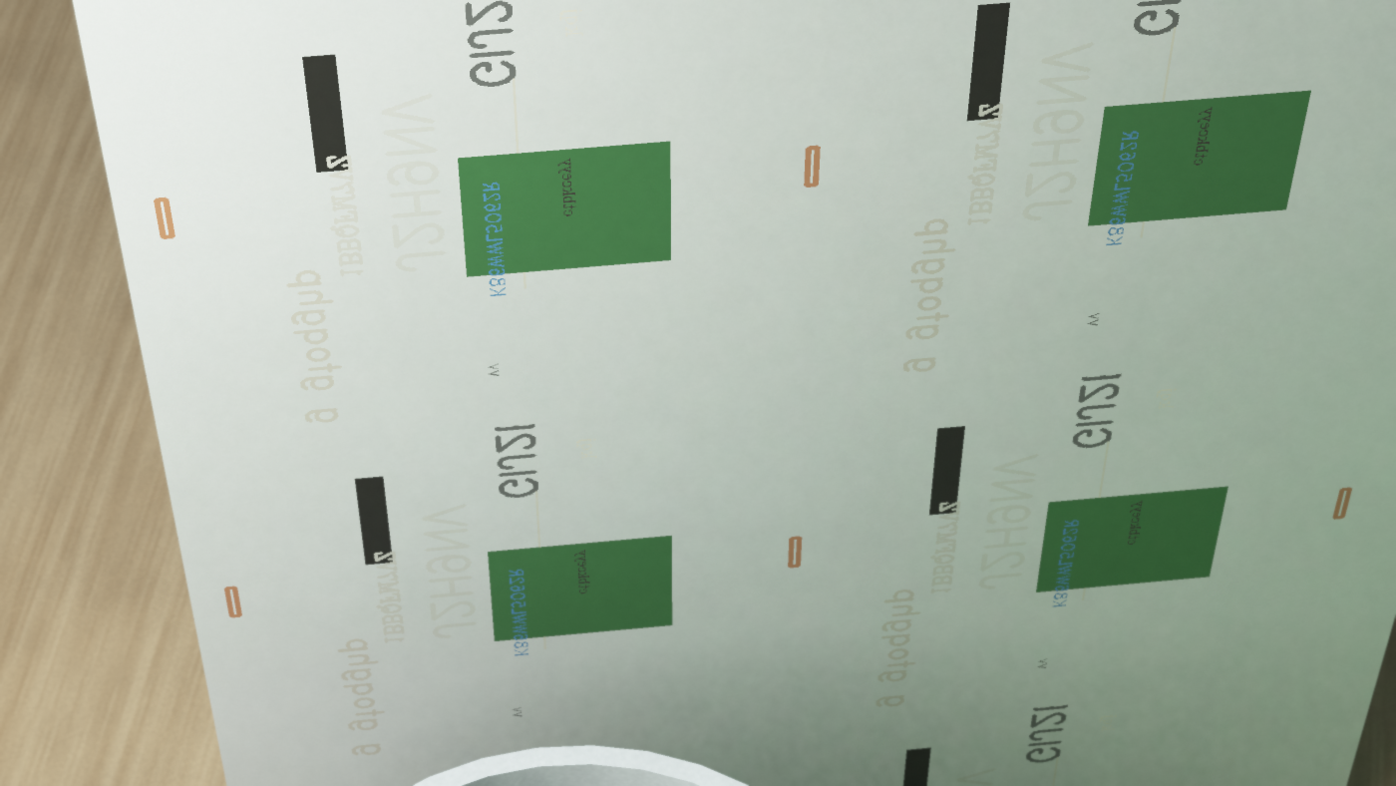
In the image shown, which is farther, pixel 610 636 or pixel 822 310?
pixel 610 636

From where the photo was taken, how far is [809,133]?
0.39 metres

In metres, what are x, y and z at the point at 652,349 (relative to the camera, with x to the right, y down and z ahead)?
(-0.006, -0.006, 0.422)

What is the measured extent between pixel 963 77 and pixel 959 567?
0.10 metres

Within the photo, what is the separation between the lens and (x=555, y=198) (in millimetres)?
398

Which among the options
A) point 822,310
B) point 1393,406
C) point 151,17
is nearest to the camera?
point 151,17

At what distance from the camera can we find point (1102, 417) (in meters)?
0.44

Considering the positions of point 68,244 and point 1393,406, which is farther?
point 68,244

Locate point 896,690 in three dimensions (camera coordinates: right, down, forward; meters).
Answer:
(0.030, 0.044, 0.489)

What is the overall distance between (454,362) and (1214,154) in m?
0.10

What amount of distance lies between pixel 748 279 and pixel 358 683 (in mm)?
98

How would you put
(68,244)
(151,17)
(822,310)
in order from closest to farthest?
(151,17) < (822,310) < (68,244)

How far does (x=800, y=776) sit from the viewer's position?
1.653 feet

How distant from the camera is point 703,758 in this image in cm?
49.7

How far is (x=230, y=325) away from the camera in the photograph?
409mm

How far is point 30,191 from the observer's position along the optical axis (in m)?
0.63

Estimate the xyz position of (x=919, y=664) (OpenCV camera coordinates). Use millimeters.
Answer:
(33, 40, 484)

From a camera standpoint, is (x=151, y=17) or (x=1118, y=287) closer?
(x=151, y=17)

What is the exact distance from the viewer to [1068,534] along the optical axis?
46.3cm

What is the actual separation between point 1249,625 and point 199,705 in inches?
7.11

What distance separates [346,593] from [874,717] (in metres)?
0.09

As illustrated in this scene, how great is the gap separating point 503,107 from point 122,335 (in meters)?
0.24

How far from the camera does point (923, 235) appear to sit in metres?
0.41
